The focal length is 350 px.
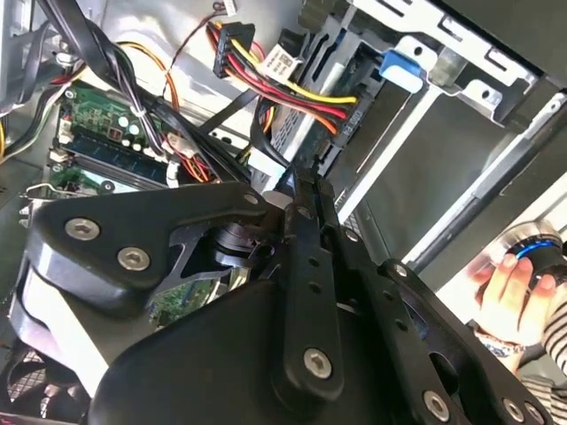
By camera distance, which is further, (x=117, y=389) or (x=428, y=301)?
(x=428, y=301)

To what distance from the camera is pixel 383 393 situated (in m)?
0.071

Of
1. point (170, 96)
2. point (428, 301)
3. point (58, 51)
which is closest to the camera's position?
point (428, 301)

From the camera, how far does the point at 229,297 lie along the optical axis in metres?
0.077

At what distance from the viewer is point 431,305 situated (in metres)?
0.105

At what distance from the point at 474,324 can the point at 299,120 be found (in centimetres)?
46.5

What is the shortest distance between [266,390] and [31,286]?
51mm

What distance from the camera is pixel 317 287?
8.3cm

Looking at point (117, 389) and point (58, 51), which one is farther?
point (58, 51)

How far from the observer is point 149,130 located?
23.5 centimetres

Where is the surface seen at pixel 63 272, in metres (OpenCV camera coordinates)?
(-0.041, 0.011, 0.065)

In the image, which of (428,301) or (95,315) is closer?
(95,315)

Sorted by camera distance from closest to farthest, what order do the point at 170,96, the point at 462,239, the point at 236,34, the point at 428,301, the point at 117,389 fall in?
the point at 117,389
the point at 428,301
the point at 236,34
the point at 462,239
the point at 170,96

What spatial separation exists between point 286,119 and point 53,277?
6.17 inches

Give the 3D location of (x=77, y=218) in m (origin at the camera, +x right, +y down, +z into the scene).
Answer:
(-0.042, 0.002, 0.072)

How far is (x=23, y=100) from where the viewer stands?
206 mm

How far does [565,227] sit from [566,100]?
13.79 inches

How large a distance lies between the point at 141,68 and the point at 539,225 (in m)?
0.435

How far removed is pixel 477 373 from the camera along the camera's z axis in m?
0.085

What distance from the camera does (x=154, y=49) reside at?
27.3 cm

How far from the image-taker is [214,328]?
6.8 cm

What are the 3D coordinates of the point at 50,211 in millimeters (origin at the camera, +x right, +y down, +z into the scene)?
(-47, 0, 70)

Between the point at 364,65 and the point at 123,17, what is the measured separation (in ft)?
0.685
